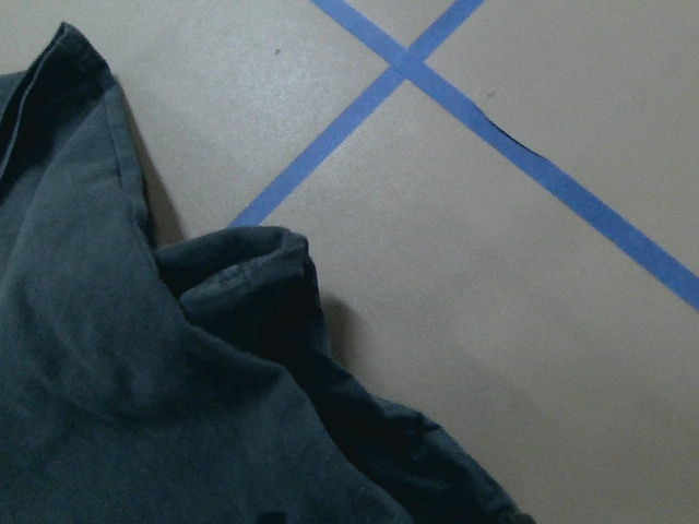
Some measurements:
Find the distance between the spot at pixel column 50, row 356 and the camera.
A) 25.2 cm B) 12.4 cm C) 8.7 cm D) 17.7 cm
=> D
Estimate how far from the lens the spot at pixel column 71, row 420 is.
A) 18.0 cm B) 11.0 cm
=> A
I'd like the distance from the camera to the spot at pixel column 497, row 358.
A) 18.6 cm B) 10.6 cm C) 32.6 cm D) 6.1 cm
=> A
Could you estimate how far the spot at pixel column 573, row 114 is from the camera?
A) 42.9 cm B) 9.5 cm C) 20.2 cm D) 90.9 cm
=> C
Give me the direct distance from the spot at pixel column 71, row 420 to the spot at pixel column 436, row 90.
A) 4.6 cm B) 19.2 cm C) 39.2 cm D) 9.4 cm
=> B
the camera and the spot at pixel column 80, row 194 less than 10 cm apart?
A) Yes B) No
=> B
